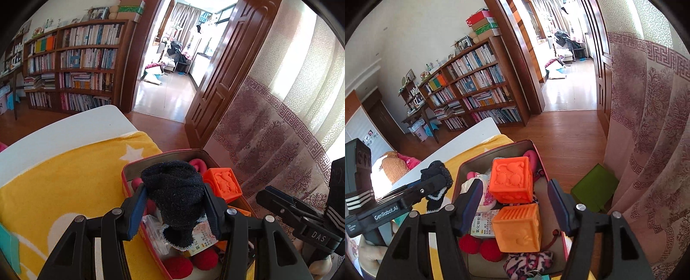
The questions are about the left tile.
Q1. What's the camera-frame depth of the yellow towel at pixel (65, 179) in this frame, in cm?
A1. 19.3 centimetres

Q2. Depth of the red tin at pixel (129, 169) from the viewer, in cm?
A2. 20.5 centimetres

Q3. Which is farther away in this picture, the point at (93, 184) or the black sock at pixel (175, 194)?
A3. the point at (93, 184)

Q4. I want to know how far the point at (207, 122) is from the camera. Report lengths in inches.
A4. 45.1 inches

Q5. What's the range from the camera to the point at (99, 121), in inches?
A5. 13.4 inches

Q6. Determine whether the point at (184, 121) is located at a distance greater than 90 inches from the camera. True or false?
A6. false

